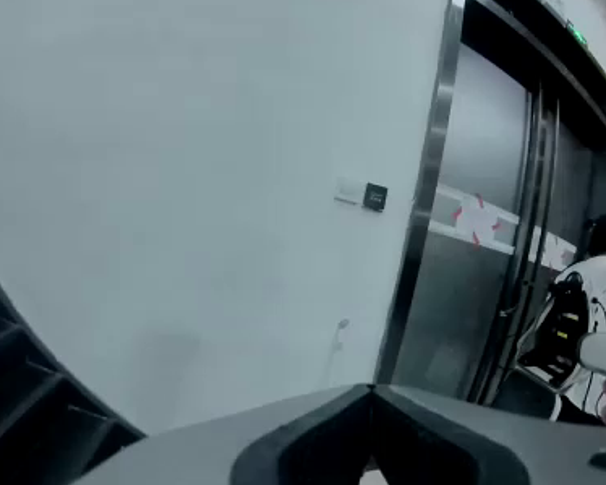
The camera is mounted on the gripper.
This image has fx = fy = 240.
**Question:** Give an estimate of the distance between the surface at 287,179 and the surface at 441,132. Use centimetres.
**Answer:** about 64.1 cm

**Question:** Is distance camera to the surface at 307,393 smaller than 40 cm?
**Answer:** no

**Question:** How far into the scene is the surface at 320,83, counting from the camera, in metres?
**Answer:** about 0.848 m

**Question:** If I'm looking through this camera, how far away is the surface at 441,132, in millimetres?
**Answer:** about 854 mm

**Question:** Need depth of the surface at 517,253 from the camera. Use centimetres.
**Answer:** about 115.5 cm

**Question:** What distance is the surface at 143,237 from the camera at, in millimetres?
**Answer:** about 819 mm

